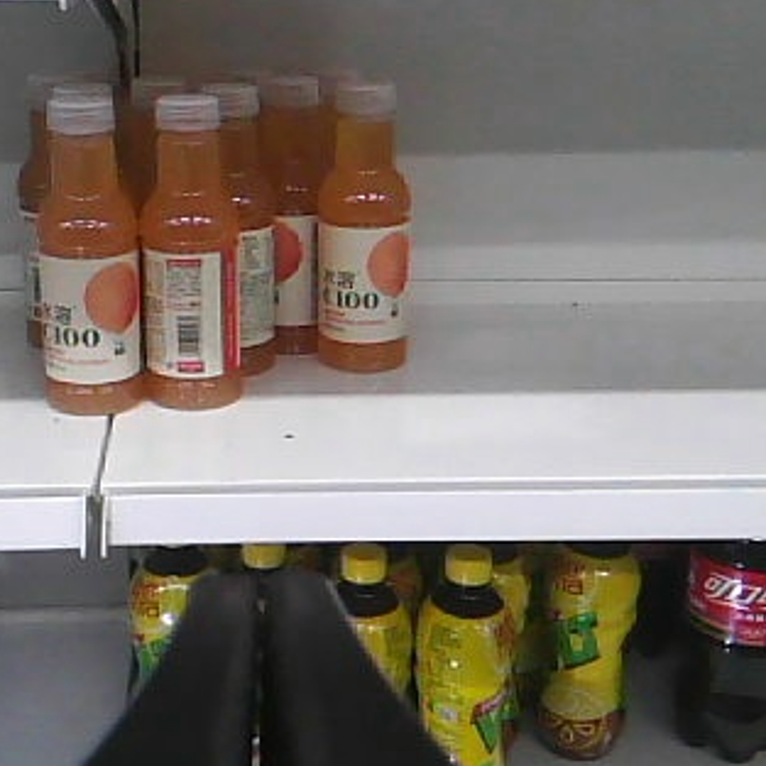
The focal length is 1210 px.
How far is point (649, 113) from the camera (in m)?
0.968
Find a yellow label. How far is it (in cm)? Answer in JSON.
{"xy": [463, 654], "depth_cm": 79.5}
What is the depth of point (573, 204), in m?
0.992
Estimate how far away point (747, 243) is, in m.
1.002
